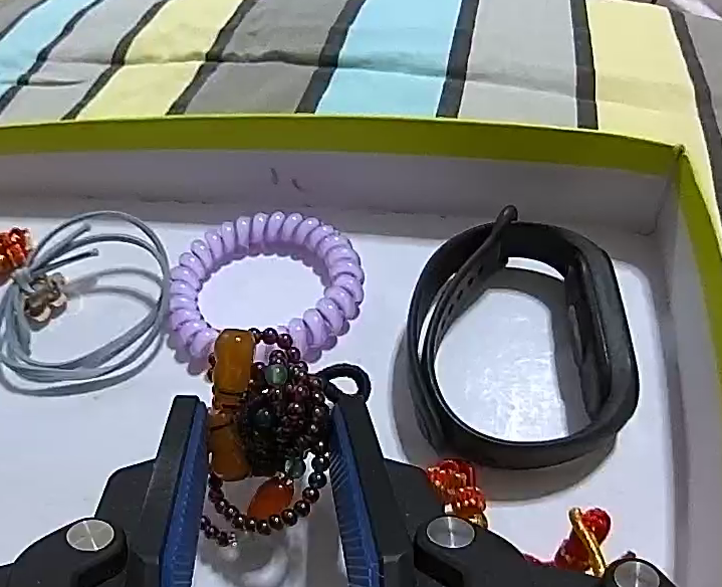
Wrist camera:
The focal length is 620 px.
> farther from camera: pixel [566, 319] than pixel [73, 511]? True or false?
True
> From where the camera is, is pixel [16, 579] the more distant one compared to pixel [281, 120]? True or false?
False
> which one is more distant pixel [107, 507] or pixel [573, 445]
Looks like pixel [573, 445].
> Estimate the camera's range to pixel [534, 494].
Around 13.3 cm.
